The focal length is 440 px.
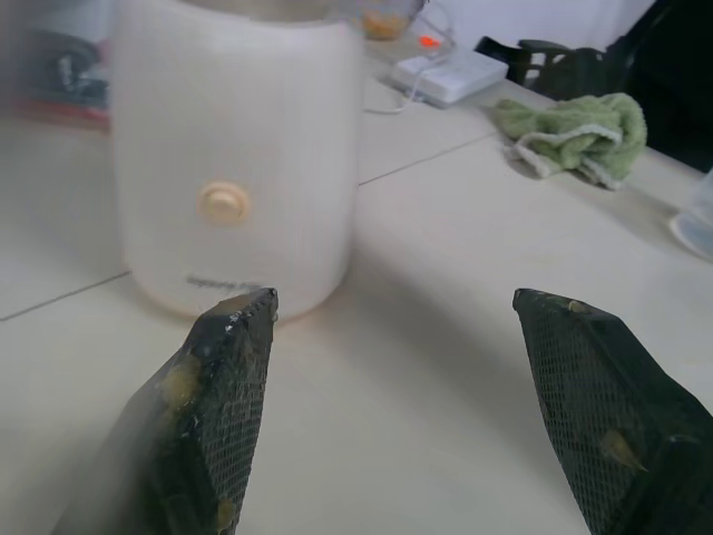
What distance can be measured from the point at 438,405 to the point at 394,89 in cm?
42.6

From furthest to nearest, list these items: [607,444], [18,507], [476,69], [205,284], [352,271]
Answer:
[476,69] > [352,271] > [205,284] > [18,507] > [607,444]

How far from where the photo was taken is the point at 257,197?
0.191 metres

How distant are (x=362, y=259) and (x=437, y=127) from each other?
0.817ft

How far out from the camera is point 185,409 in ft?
0.191

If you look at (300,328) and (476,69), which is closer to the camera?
(300,328)

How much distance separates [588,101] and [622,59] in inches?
23.95

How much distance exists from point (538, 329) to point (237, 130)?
0.136 metres

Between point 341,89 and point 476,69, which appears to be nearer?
point 341,89

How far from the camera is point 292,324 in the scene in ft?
0.803

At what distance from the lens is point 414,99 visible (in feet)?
1.707

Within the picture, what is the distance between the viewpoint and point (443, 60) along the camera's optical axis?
0.574 meters

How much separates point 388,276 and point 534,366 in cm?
19.4

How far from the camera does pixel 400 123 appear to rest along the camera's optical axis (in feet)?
1.540

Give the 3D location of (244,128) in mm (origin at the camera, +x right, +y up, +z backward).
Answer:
(-44, 55, -173)

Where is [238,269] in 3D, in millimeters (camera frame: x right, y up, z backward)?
(-57, 0, -213)

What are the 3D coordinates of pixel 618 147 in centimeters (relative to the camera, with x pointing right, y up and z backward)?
(27.2, 12.5, -44.8)

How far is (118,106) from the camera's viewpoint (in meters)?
0.182

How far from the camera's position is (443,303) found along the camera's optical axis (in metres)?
0.278

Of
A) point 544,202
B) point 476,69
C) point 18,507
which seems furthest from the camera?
point 476,69

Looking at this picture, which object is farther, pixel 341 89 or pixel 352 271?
pixel 352 271

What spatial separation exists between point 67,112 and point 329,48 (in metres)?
0.286

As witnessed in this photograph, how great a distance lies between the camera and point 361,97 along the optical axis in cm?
20.9
